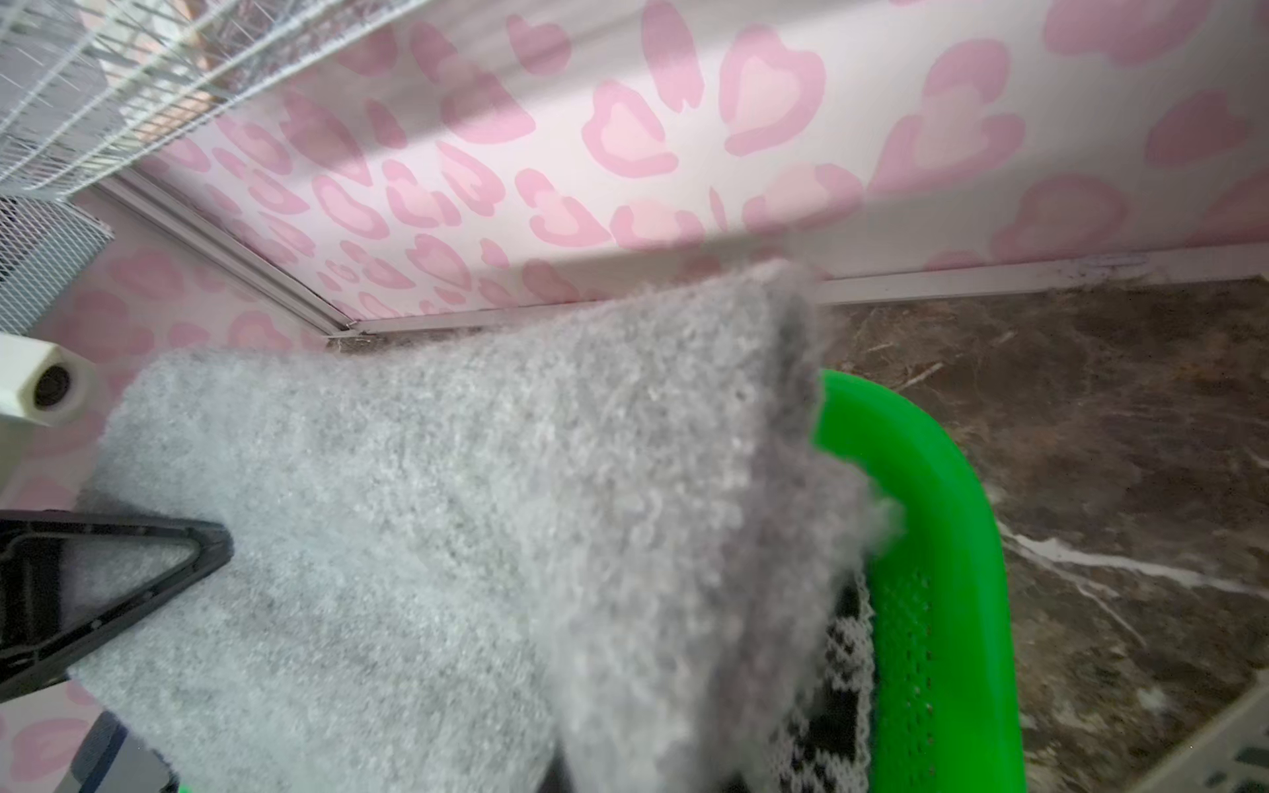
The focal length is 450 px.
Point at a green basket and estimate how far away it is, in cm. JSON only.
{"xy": [945, 706], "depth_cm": 13.1}
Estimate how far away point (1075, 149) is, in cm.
22.5
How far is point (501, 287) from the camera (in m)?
0.473
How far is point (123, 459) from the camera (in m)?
0.202
